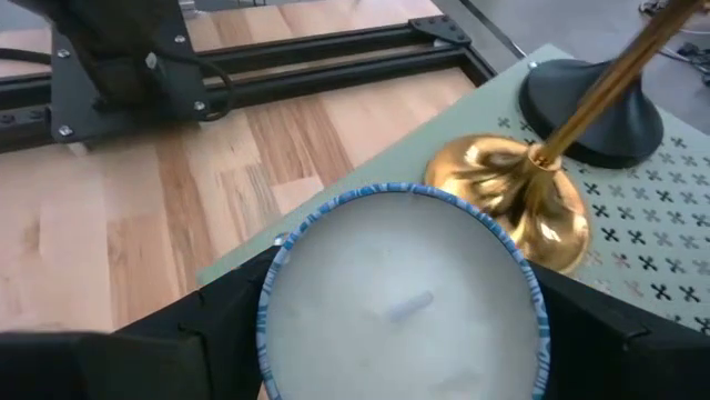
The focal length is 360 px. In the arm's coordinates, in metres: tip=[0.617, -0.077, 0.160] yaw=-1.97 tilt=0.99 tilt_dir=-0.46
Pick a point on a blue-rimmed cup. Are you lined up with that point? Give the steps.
Blue-rimmed cup: at (405, 293)
Where the gripper would land if lowered straight down: (390, 262)
Gap right in the image: about -0.002 m
Gap up in the image: about -0.019 m
Image right, in the arm's axes = (cos(yaw), sin(yaw)) = (cos(-1.97), sin(-1.97)) = (-0.389, -0.921)
Image up, in the arm's axes = (-sin(yaw), cos(yaw)) = (0.921, -0.389)
Move = gap right * image right + gap up * image up = -0.002 * (-0.389, -0.921) + (-0.019) * (0.921, -0.389) = (-0.017, 0.009) m
Target = tip + move = (0.617, -0.077) + (-0.017, 0.009) = (0.600, -0.068) m
Length of the move = sqrt((-0.017)^2 + 0.009^2) = 0.019 m
Lined up (within 0.02 m)? 0.019 < 0.02, so yes
